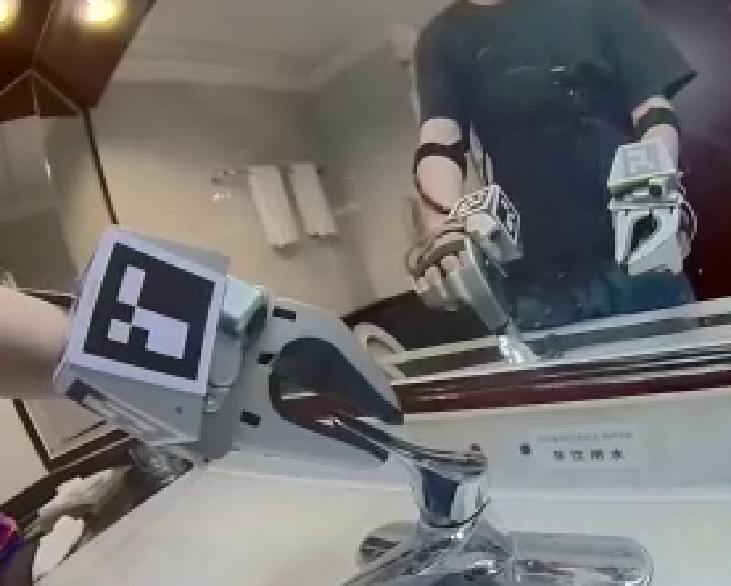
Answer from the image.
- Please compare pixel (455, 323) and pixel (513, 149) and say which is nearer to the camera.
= pixel (513, 149)
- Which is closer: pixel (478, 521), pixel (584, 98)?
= pixel (478, 521)
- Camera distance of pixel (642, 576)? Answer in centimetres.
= 17.8
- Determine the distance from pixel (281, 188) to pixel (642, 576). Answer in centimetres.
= 190.9
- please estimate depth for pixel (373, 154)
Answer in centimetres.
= 202.7
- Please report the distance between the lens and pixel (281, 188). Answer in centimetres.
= 187.8
